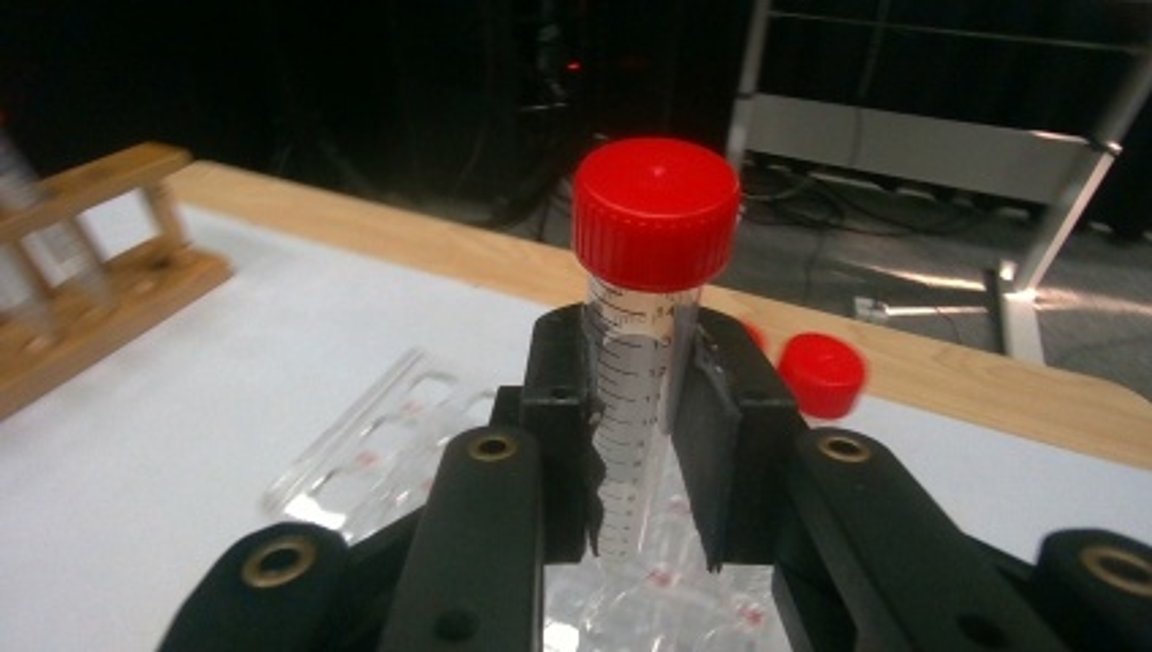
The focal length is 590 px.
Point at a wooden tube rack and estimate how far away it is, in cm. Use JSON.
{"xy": [161, 275], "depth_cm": 36.6}
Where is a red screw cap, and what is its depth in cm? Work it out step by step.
Position in the image: (658, 186)
Edges: (574, 215), (734, 215)
Apparent span = 734 - 574 = 160 px
Physical span: about 1.6 cm
Distance = focal length * physical span / apparent span = 590 * 1.6 / 160 = 5.9 cm
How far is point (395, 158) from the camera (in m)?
1.59
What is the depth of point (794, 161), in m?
1.98
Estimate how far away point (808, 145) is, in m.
1.51
